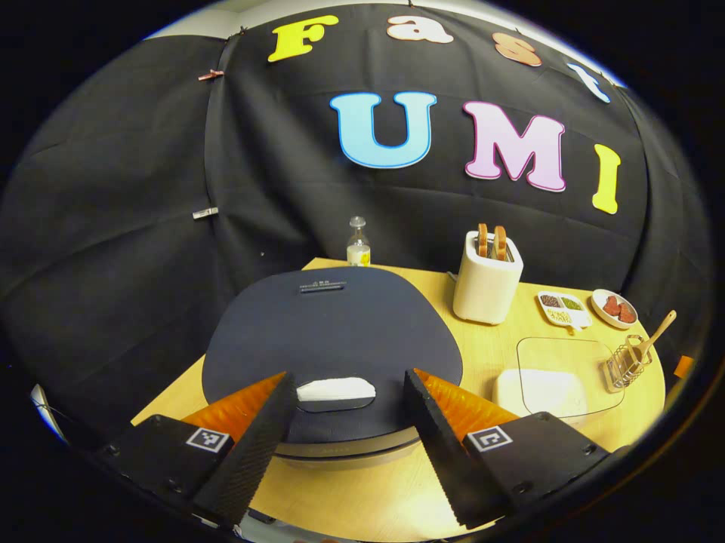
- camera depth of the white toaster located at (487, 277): 437 mm
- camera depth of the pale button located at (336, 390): 149 mm
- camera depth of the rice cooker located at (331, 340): 202 mm
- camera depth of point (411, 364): 175 mm
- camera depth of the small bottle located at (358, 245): 628 mm
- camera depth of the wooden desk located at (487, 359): 389 mm
